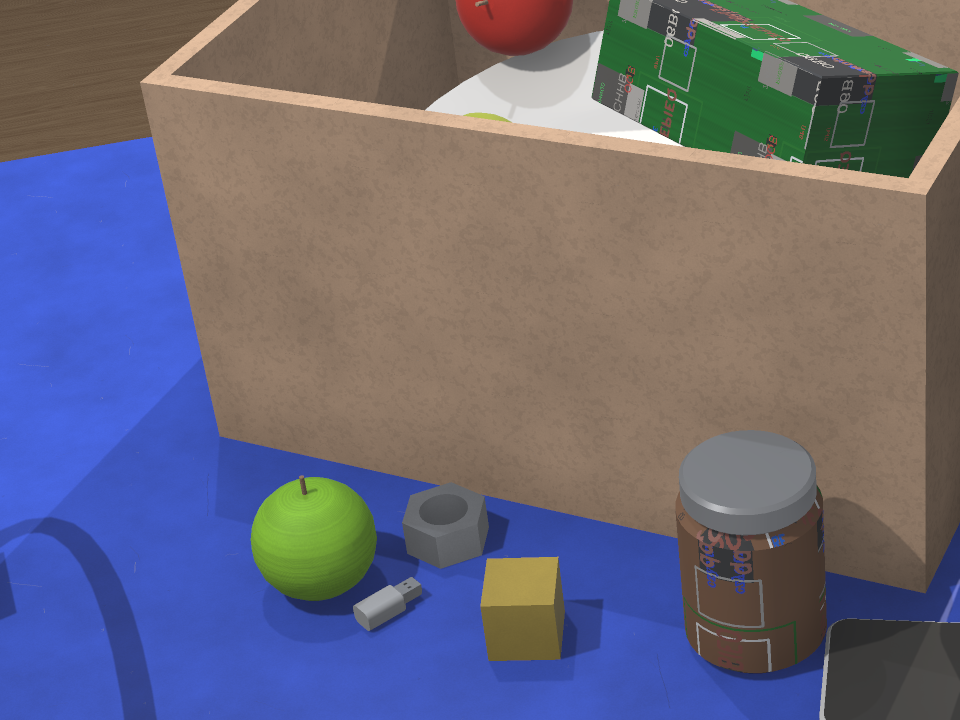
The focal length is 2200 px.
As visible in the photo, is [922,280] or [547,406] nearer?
[922,280]

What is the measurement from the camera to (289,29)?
118.7 centimetres

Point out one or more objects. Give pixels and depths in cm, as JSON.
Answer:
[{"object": "nut", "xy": [445, 525], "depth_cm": 109.7}, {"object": "jar", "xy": [751, 551], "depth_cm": 96.5}]

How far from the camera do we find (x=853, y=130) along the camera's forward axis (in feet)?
3.366

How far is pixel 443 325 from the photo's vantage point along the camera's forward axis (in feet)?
3.581

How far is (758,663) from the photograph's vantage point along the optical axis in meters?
1.003

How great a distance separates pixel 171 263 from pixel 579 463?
38.1 cm

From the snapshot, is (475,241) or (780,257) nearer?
(780,257)

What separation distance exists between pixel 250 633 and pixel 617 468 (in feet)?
0.649

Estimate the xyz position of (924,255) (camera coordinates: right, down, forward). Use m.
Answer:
(0.189, -0.045, 0.939)

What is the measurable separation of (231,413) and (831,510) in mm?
343

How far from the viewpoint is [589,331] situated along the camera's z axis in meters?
1.050

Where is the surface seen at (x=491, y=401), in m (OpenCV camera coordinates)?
(0.006, 0.021, 1.106)

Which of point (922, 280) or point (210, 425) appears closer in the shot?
point (922, 280)

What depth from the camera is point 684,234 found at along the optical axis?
0.991 metres

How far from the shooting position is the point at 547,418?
109.5cm

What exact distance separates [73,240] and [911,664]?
2.143 feet

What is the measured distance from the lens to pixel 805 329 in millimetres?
990
